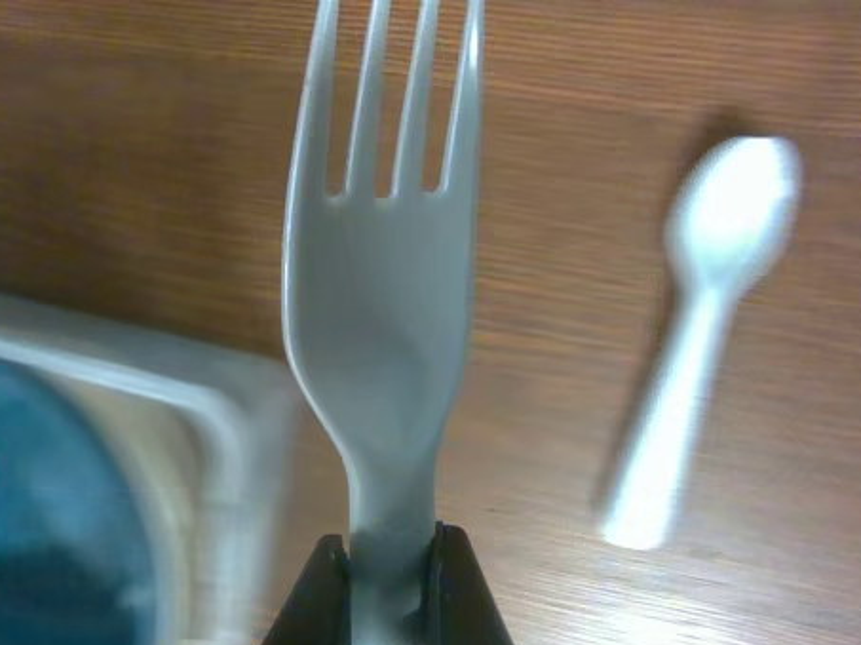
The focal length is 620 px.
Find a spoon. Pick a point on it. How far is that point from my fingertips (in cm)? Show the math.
Where the fingertips would meet: pixel (365, 567), depth ≈ 9.5 cm
Spoon: pixel (734, 208), depth ≈ 22.0 cm
Ahead = object depth - fingertip depth = 22.0 - 9.5 = 12.5 cm
Right of the fingertips ≈ 13.2 cm
Down from the fingertips ≈ -8.2 cm
Distance = √(ahead² + right² + down²) = √(12.5² + 13.2² + (-8.2)²) = 19.9 cm
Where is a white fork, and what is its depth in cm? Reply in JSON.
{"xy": [369, 324], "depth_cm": 8.7}
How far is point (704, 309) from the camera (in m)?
0.23
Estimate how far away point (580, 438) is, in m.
0.25
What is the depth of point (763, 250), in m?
0.23
